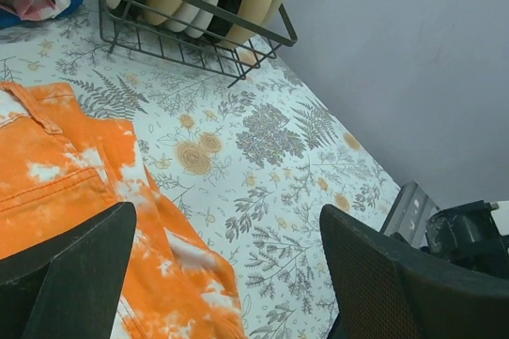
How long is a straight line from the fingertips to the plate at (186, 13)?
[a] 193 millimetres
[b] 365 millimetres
[b] 365 millimetres
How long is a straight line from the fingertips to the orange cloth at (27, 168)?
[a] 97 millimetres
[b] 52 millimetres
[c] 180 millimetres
[c] 180 millimetres
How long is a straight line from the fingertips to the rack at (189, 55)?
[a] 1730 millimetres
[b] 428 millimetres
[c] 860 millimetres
[b] 428 millimetres
